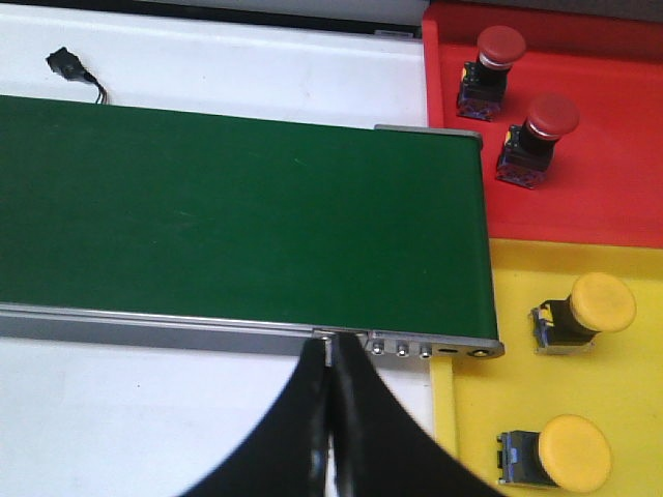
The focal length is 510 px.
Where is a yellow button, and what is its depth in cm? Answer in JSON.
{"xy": [574, 449], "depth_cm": 26.5}
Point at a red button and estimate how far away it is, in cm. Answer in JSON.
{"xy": [500, 44], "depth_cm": 40.2}
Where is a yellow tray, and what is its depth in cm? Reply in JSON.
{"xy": [611, 385], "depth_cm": 35.9}
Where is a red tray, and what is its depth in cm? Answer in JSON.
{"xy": [599, 196], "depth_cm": 43.3}
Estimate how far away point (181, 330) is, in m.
0.31
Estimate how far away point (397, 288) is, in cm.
31.3
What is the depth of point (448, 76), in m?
0.49
